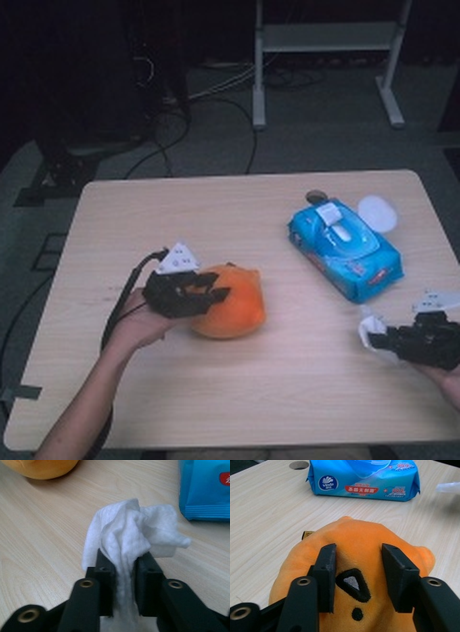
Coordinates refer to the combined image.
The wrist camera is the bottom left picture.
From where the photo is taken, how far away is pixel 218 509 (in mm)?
142

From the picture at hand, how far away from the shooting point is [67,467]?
0.793 feet

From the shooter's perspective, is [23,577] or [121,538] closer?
[121,538]

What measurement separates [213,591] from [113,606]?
0.095m

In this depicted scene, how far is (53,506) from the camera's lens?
22.6 centimetres

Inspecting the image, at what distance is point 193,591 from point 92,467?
249 millimetres

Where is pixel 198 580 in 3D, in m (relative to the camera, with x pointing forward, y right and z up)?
(0.139, 0.069, -0.029)

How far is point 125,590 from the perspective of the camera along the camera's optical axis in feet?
0.270

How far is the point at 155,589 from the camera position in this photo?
0.245 ft

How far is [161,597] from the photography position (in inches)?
2.69

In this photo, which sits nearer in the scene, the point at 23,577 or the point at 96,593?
the point at 96,593

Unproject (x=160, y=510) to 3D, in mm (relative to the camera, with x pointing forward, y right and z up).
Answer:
(99, 27, 21)

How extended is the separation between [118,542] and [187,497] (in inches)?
3.94

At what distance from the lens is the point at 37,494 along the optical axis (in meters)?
0.249

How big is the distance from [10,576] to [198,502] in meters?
0.205

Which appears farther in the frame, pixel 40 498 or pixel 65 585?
pixel 40 498

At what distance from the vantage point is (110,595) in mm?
75
